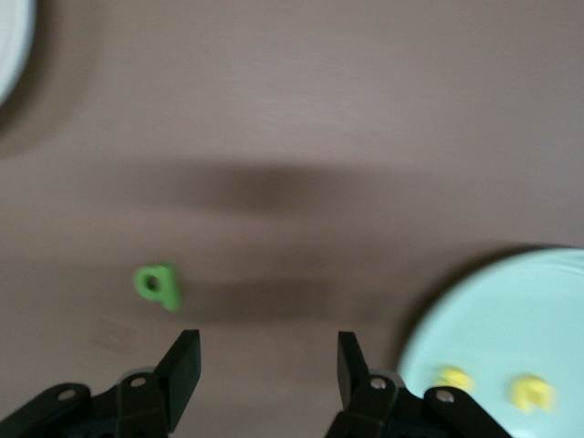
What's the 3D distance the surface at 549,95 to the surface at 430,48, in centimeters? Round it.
8cm

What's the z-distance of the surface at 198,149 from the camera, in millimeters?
227mm

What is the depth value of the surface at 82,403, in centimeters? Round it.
10cm

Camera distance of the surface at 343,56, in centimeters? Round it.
21cm

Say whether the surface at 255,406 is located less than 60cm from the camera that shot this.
yes

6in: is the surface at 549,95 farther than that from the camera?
yes

